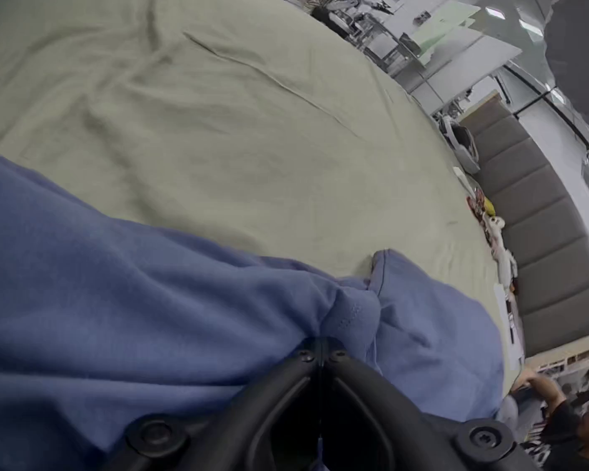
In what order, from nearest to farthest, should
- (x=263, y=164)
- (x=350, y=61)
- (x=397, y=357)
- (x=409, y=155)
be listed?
(x=397, y=357)
(x=263, y=164)
(x=409, y=155)
(x=350, y=61)

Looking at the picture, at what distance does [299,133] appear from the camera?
19.2 cm

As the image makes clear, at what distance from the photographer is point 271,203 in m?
0.142

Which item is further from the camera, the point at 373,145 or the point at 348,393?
the point at 373,145

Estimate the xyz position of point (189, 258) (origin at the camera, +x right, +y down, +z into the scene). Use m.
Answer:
(-0.043, 0.009, 0.092)

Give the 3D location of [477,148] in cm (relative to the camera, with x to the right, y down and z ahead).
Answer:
(81.8, -40.8, 81.3)

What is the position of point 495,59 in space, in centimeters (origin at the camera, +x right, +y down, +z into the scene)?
(216.0, -203.4, 148.6)

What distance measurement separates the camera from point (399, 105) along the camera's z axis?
1.786 ft

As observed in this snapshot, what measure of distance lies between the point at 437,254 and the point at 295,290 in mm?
232

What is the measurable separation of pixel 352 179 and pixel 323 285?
0.419ft

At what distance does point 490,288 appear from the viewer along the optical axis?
14.64 inches

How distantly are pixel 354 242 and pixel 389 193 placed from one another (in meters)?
0.107

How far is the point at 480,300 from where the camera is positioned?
0.988 ft

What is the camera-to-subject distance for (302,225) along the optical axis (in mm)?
149

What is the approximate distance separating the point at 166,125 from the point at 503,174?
1088 mm

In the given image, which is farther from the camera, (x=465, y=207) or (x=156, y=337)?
(x=465, y=207)

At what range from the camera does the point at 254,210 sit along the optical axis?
0.132 metres

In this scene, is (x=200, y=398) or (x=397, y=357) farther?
(x=397, y=357)

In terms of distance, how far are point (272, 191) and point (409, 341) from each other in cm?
12.2

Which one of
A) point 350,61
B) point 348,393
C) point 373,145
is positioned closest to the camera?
point 348,393

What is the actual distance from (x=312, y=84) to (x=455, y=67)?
340.4 centimetres

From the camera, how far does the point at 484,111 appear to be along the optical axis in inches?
31.34

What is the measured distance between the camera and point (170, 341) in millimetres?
76
